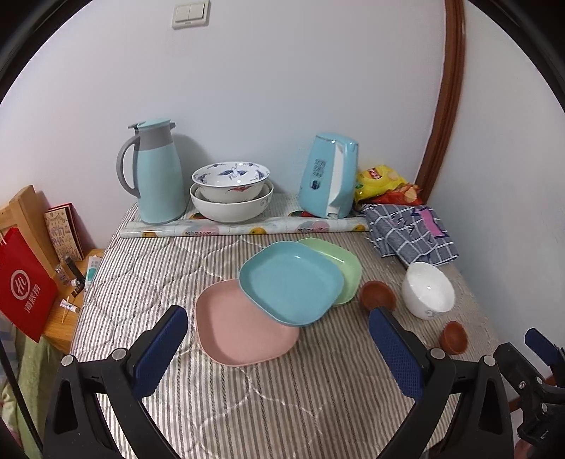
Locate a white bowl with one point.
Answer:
(428, 289)

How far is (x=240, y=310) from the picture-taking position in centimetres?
33.1

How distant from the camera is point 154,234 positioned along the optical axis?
429mm

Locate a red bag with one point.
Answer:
[25, 286]

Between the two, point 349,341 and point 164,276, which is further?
point 164,276

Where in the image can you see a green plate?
[340,263]

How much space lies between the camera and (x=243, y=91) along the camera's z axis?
0.437m

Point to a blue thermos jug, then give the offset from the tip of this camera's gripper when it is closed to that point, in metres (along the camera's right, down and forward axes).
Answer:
(155,172), offset (-0.269, -0.192, 0.268)

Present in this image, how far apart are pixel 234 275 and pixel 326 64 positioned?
0.569m

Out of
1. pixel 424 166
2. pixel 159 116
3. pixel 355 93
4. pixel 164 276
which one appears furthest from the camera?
pixel 424 166

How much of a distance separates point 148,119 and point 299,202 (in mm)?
475

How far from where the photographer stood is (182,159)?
520 millimetres

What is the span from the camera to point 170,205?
463 millimetres

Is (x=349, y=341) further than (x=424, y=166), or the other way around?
(x=424, y=166)

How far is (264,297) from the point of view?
1.053ft

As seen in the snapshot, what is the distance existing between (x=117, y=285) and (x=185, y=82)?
491mm

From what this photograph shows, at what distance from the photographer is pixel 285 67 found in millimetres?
409

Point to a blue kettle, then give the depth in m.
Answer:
(329, 177), 0.475 m

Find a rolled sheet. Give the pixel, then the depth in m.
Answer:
(244, 226), 0.468 m

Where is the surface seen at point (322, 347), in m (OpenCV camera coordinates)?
(0.067, 0.156, 0.301)

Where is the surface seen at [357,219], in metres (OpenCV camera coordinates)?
(0.199, -0.065, 0.521)

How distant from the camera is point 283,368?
27.1 cm

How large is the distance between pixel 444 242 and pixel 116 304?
78.5 centimetres
